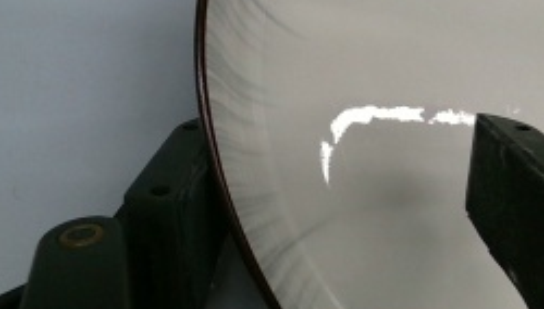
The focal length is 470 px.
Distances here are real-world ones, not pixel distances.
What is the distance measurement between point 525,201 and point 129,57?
0.290ft

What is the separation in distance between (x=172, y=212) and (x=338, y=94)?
5.9cm

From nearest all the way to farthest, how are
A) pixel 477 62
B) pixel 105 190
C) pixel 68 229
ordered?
pixel 68 229 < pixel 105 190 < pixel 477 62

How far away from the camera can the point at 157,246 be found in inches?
2.86

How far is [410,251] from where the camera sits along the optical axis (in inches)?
4.44

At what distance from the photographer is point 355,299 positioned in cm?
10.9

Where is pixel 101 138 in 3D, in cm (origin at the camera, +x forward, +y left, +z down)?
(10.5, 3.6, -0.4)

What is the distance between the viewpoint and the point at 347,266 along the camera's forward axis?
0.109 m

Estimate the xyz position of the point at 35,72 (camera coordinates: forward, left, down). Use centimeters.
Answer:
(10.5, 5.0, -1.7)

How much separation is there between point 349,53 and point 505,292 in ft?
0.241

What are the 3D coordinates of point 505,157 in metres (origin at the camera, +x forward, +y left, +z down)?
(0.083, -0.043, 0.001)

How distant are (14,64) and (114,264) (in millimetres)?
62

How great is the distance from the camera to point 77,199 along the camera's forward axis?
0.331 feet

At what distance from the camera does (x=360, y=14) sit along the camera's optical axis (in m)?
0.122

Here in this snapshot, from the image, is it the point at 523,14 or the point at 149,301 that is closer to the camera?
the point at 149,301

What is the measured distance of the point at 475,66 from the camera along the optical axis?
0.430 ft

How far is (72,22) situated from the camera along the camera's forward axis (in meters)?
0.110

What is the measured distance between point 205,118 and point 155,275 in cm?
2.6

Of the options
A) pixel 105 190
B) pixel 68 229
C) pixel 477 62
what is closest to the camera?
pixel 68 229

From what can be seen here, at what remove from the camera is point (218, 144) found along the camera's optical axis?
72 mm

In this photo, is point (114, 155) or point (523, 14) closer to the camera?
point (114, 155)

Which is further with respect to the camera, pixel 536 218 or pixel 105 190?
pixel 105 190

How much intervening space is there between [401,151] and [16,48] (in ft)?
0.296
